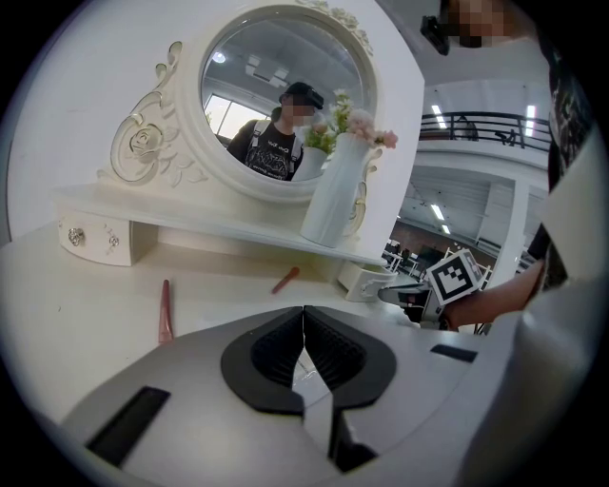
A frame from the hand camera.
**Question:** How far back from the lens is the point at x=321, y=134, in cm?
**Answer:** ~35.6 cm

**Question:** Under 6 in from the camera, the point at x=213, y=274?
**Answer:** No

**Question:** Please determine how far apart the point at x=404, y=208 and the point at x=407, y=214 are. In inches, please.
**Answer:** ~8.6 in

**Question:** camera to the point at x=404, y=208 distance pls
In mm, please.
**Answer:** ~3731 mm

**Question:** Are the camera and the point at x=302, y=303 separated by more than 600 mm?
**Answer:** No

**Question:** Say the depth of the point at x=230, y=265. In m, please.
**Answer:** ~0.258 m

